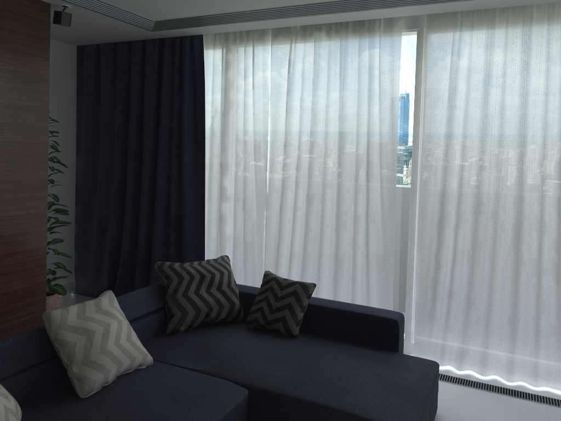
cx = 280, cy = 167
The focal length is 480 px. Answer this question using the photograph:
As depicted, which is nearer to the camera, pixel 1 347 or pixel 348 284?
pixel 1 347

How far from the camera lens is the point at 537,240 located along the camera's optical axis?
324 cm

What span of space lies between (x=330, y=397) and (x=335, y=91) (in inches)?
91.6

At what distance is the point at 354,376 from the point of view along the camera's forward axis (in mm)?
2641

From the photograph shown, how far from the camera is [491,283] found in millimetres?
3354

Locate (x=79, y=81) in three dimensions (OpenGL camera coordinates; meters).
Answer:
(-2.08, 0.89, -5.01)

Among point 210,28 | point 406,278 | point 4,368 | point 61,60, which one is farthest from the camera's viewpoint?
point 61,60

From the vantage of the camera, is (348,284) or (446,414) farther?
(348,284)

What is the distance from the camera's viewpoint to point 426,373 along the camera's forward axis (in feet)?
9.07

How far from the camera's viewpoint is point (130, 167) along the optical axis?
4.68 m

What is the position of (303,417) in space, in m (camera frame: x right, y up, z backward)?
(0.12, -1.25, -2.42)

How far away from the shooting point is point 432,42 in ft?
11.5

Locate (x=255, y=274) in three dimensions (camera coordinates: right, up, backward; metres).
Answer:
(-0.22, -0.94, -4.25)

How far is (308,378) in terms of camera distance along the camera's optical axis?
261 centimetres

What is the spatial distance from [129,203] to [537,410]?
12.1 ft

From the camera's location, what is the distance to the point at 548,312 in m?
3.24

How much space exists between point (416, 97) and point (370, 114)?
0.37 meters

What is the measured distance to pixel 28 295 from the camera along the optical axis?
3443 millimetres

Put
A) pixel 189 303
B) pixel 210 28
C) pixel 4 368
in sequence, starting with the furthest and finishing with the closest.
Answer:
pixel 210 28
pixel 189 303
pixel 4 368

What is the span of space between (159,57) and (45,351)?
2916 mm

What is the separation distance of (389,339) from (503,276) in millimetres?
965

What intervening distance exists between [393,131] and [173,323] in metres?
2.09

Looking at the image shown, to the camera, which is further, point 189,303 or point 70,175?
point 70,175
